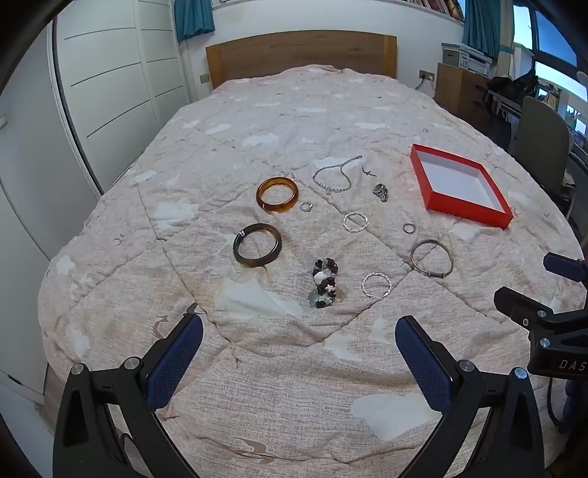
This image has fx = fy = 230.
further back: pixel x=326, y=350 or pixel x=202, y=429 = pixel x=326, y=350
pixel x=298, y=374 depth value (millimeters) = 191
pixel x=493, y=242 depth from viewpoint (millimeters) = 288
